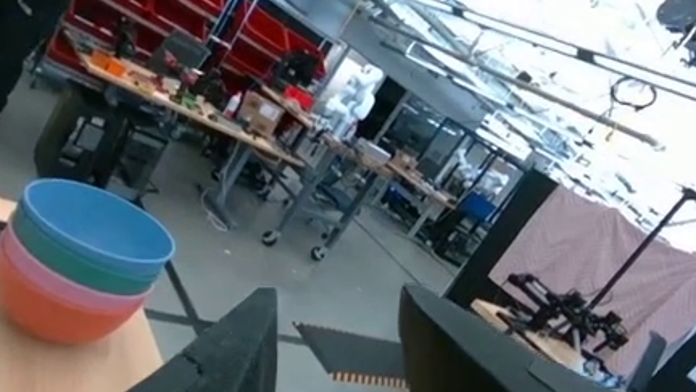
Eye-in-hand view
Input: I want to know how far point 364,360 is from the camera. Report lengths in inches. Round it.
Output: Looks like 126 in.
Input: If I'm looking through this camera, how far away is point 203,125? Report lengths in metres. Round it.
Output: 3.23 m, roughly.
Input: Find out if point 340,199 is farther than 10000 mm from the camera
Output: no
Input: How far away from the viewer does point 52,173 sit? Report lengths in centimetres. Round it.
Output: I'd estimate 282 cm.
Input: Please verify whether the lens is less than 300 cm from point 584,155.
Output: no
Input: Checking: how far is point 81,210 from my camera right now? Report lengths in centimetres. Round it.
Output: Close to 51 cm.
